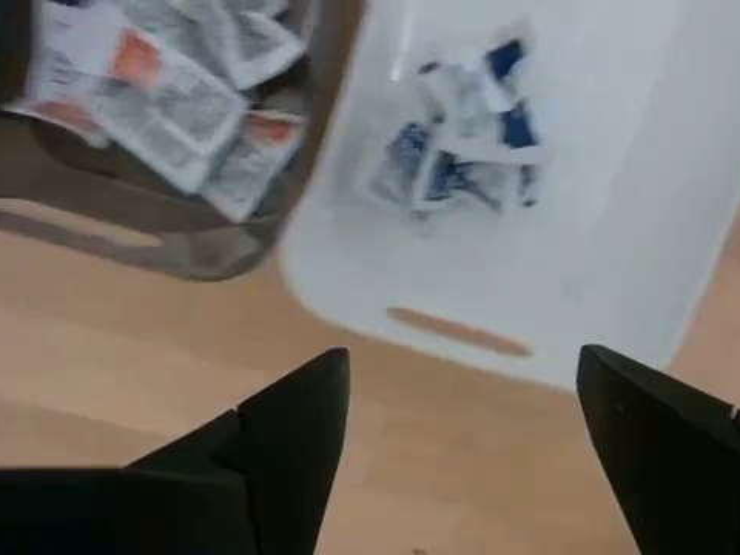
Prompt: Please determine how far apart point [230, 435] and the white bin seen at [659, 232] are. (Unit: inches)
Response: 9.2 in

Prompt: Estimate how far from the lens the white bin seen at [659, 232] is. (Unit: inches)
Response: 9.1 in

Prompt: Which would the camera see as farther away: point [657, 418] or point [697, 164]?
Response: Point [697, 164]

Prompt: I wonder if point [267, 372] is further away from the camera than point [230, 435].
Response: Yes

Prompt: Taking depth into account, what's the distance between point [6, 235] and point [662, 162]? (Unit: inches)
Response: 12.1 in

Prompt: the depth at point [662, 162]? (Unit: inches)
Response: 8.8 in

